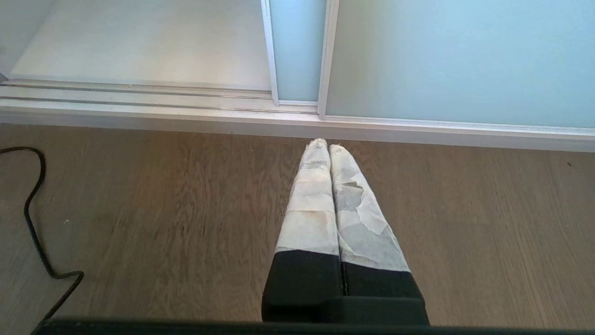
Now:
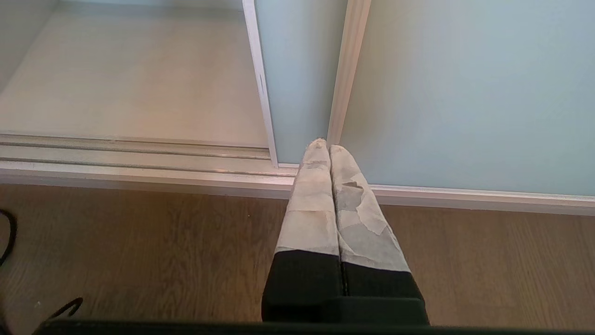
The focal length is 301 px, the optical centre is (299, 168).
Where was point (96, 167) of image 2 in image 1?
[116, 105]
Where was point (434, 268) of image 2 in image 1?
[418, 193]
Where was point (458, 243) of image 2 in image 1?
[440, 173]
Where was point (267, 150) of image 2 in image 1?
[269, 92]
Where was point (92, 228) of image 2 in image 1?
[111, 161]
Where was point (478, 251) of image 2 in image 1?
[457, 179]
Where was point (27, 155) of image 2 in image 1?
[53, 96]
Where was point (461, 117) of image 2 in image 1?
[433, 34]
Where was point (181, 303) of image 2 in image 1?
[193, 220]
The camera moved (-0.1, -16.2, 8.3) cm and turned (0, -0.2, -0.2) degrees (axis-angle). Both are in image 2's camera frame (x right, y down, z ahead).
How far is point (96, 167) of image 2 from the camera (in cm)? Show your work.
In image 1: (116, 105)
Lens distortion: small
Without the rotation = (116, 105) rotated by (0, 0.2, 0.2) degrees = (118, 104)
Parallax in y = 104 − 167 = -63 px
Pixels from centre = 104 − 168 = -64 px
Depth = (focal length × move down − pixels from centre × move ahead) ÷ parallax = (301 × (-16.2) − (-64) × 8.3) ÷ (-63) = (-4876.2 − (-531.2)) ÷ (-63) = -4345 ÷ (-63) = 69.0 cm
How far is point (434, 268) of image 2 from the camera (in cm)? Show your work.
In image 1: (418, 193)
Lens distortion: small
Without the rotation = (418, 193) rotated by (0, 0.2, 0.2) degrees = (419, 193)
Parallax in y = 193 − 268 = -75 px
Pixels from centre = 193 − 168 = 25 px
Depth = (focal length × move down − pixels from centre × move ahead) ÷ parallax = (301 × (-16.2) − 25 × 8.3) ÷ (-75) = (-4876.2 − 207.5) ÷ (-75) = -5083.7 ÷ (-75) = 67.8 cm
